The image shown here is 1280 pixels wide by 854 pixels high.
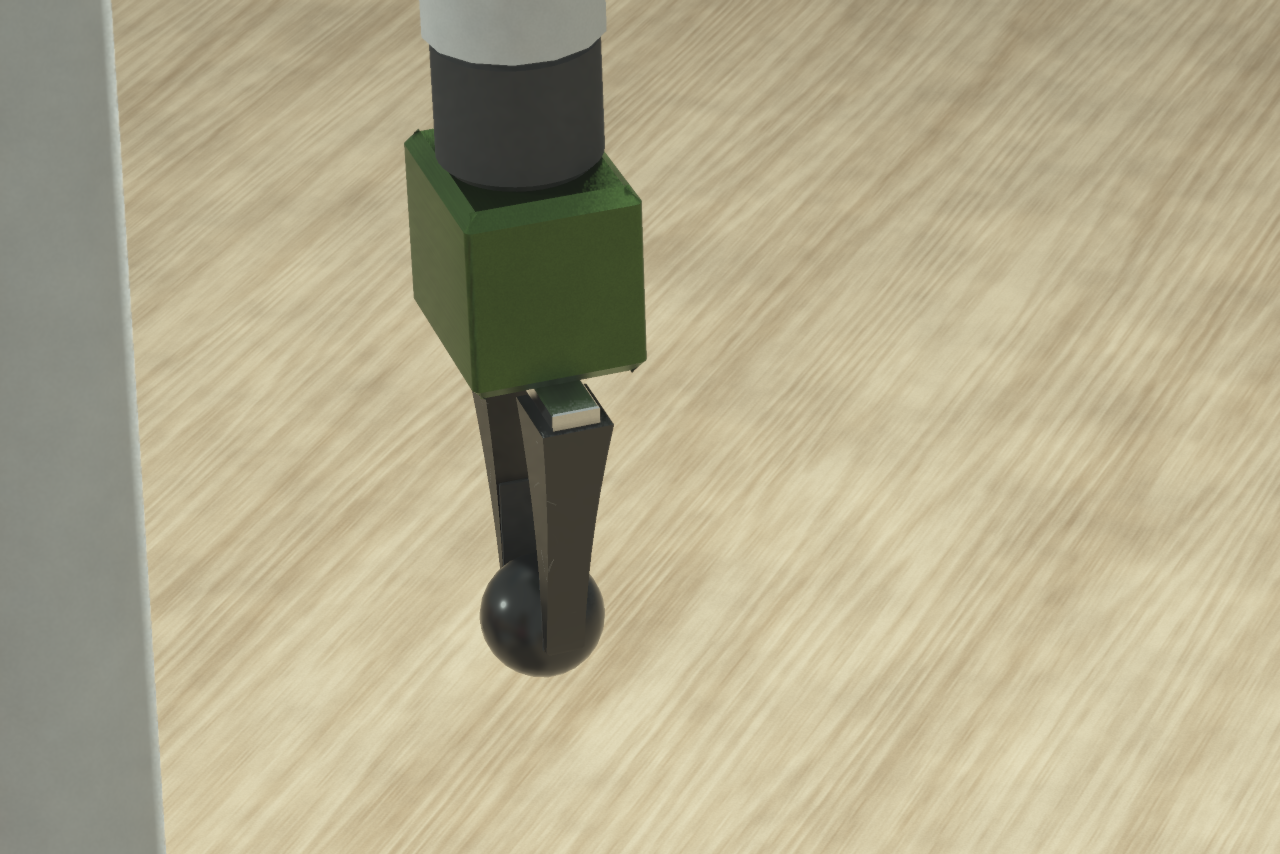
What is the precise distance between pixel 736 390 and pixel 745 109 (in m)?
0.289

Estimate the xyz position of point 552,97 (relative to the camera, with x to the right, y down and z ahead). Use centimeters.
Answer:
(-2.6, -9.6, 126.4)

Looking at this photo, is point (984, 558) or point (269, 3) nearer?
point (984, 558)

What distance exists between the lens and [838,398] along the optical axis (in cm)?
185.0

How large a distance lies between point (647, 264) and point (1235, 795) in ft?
1.589

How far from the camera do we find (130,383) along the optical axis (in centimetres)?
91.5

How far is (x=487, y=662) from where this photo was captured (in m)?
1.664

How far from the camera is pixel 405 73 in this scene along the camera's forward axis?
2150 millimetres

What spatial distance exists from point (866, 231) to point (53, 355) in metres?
1.129

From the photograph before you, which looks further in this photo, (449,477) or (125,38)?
(125,38)

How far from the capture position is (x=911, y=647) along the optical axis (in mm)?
1673

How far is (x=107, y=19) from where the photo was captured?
0.877 m

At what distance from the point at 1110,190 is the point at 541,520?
2.495 ft

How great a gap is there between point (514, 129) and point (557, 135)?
0.013m

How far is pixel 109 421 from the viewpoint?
906 mm

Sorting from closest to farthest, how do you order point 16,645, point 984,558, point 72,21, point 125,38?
point 72,21, point 16,645, point 984,558, point 125,38

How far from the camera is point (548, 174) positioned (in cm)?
127.5

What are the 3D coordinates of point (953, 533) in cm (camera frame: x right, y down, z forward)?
(12.7, 4.3, 174.9)

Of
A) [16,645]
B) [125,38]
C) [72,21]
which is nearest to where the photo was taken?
[72,21]

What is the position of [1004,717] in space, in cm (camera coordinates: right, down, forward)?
(13.7, 10.9, 162.9)

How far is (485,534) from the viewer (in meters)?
1.750

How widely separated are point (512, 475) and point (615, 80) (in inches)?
30.99
